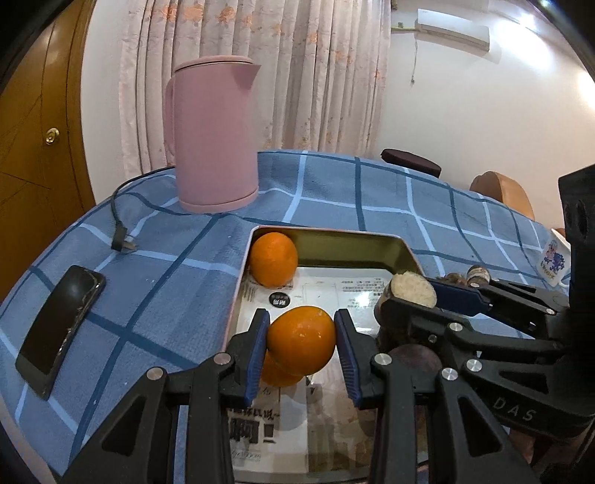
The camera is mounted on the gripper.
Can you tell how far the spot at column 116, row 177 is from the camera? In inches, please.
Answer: 24.3
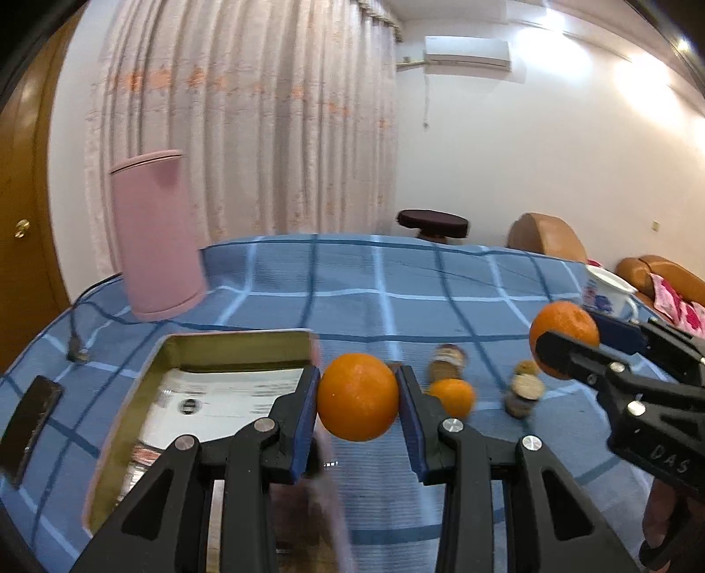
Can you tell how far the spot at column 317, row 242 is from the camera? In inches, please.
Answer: 17.4
